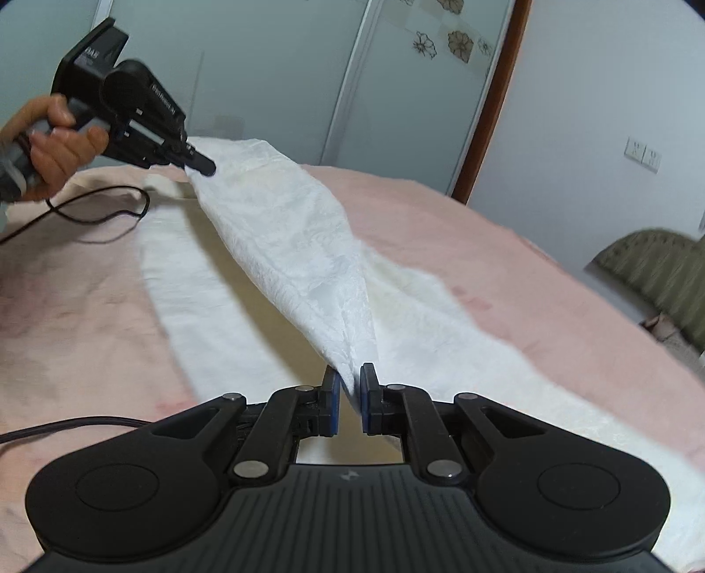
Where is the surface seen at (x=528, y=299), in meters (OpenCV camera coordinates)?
(0.221, 0.001, 0.372)

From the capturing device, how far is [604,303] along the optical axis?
0.48m

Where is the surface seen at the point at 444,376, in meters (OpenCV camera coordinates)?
(0.053, 0.045, 0.182)

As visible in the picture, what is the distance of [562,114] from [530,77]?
25.5 cm

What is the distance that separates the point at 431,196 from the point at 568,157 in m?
0.96

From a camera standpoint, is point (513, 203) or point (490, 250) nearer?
point (490, 250)

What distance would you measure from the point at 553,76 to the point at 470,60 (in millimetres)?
419

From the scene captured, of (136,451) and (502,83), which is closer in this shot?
(136,451)

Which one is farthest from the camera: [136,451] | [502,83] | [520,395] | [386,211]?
[502,83]

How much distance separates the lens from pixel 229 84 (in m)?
0.72

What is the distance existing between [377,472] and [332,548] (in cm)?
1.9

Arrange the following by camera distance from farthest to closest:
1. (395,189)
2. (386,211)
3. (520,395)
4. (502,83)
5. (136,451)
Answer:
(502,83) → (395,189) → (386,211) → (520,395) → (136,451)

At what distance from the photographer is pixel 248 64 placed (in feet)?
2.33

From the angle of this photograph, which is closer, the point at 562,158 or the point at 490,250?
the point at 490,250

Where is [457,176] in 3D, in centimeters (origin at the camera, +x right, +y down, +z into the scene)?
(52.0, -61.0, 150.7)

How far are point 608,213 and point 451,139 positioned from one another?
0.77 m

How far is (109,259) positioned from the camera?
0.21 meters

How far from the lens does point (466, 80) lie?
1149 mm

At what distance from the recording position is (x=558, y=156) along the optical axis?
3.758 ft

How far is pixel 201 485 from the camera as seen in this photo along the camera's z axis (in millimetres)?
49

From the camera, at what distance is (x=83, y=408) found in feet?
0.36

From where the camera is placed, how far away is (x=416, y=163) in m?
1.30

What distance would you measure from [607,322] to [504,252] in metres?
0.21
